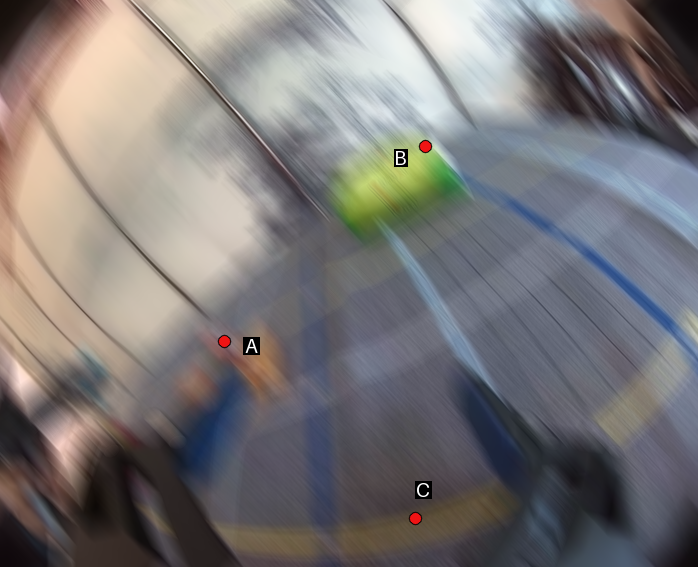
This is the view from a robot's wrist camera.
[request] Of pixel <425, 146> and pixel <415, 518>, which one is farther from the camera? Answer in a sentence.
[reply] Of the two, pixel <415, 518> and pixel <425, 146>, the farther is pixel <425, 146>.
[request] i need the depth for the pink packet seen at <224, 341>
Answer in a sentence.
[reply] The pink packet seen at <224, 341> is at a depth of 28.6 cm.
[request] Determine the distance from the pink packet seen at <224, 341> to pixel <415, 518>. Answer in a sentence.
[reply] The estimated distance from pixel <415, 518> to the pink packet seen at <224, 341> is 26.9 cm.
